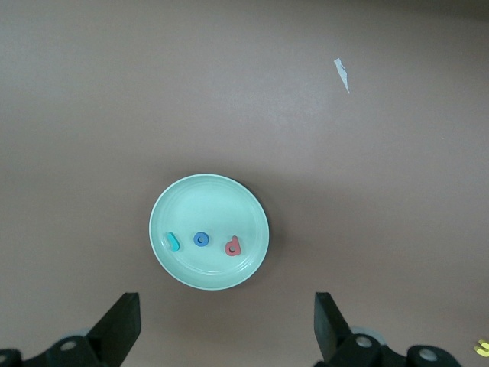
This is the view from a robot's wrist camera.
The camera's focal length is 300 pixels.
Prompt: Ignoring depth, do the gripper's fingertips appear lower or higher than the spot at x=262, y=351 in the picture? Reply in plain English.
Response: The gripper's fingertips are higher in the picture.

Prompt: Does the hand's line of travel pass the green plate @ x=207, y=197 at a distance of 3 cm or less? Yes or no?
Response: No.

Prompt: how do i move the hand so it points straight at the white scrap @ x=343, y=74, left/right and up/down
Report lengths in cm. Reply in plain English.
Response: Aiming the tool tip at the white scrap @ x=343, y=74 without moving forward requires 15.7 cm right and 20.7 cm up.

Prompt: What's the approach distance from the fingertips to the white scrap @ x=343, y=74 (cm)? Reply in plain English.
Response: Along where the gripper points, the separation between its tips and the white scrap @ x=343, y=74 is 30.3 cm.

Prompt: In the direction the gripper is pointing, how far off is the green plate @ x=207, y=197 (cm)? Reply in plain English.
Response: Counting only the direction the gripper points, the green plate @ x=207, y=197 is ahead of the jaw tips by 33.4 cm.

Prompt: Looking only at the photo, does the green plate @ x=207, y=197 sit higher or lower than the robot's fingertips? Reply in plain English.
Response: The green plate @ x=207, y=197 is higher in the photo.

